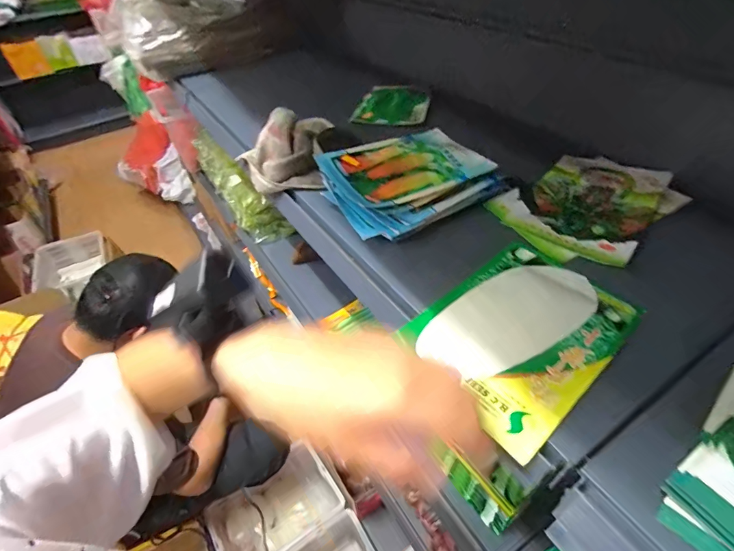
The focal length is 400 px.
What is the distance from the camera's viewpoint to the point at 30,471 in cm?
23.8

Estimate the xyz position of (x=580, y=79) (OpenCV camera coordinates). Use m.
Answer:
(0.327, -0.301, 0.610)

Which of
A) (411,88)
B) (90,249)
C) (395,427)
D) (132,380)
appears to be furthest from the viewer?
(90,249)

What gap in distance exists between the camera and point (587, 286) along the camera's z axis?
351 mm

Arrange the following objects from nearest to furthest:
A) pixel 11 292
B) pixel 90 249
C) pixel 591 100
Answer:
pixel 591 100, pixel 11 292, pixel 90 249

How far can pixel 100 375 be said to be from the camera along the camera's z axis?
0.997 ft

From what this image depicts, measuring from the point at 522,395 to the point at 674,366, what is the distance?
12.5 centimetres

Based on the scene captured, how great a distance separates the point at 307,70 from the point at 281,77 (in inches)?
2.98

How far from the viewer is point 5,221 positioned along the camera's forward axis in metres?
2.20

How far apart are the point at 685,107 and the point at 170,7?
102.0cm

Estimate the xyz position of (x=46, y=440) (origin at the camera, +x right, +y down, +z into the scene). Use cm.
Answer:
(-20.6, 10.6, 25.5)

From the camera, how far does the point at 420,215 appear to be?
1.344ft

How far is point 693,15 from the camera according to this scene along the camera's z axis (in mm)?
512

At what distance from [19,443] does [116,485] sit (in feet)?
0.23

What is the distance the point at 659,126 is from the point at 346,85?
2.685 ft

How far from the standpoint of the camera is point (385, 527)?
1064mm

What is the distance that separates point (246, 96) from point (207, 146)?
17.9 cm

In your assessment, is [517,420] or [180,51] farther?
[180,51]

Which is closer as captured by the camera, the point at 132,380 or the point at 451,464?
the point at 132,380

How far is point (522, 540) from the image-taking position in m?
0.49

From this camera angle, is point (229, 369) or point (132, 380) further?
point (132, 380)

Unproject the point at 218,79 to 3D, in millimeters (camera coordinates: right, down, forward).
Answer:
(-353, -467, 947)

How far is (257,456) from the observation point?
3.581ft
